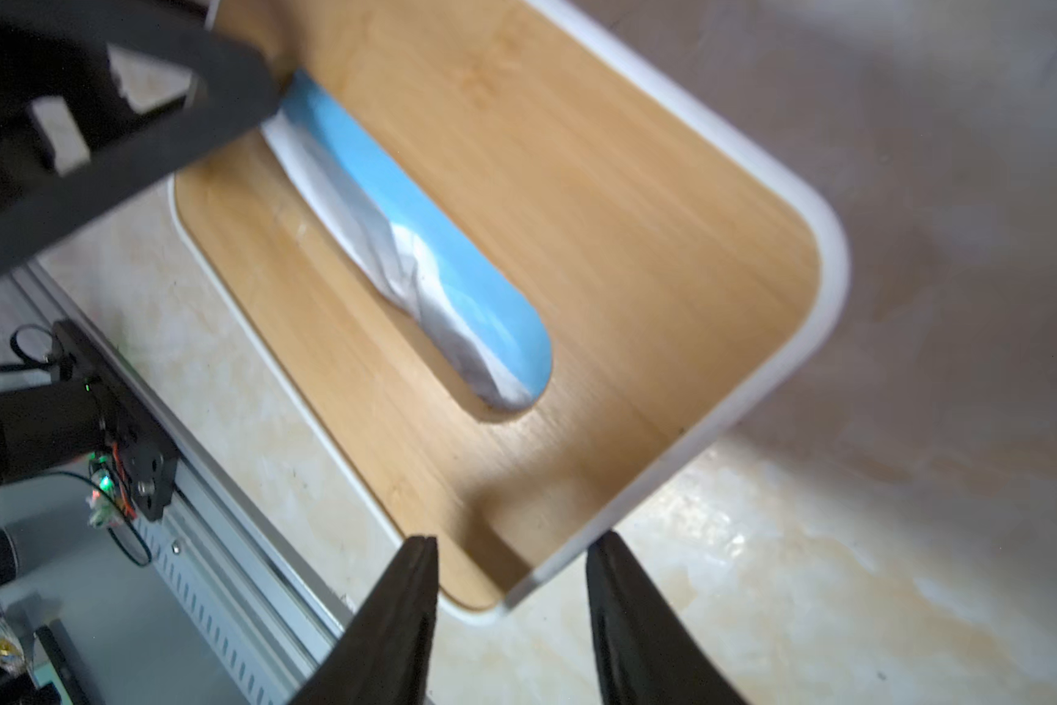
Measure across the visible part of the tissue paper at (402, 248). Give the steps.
Real span ≈ 2.7 cm
Edge pixels: (370, 280), (441, 212)
Apparent span = √((441 − 370)² + (280 − 212)²) = 98 px
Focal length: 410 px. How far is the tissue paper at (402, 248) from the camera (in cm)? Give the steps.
Distance from the camera = focal length × real span / apparent span = 410 × 2.7 / 98 = 11.3 cm
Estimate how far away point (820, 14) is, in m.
0.114
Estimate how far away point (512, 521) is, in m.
0.100
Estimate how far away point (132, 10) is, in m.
0.088
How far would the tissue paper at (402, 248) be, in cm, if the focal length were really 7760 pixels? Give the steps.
Distance from the camera = focal length × real span / apparent span = 7760 × 2.7 / 98 = 213.8 cm
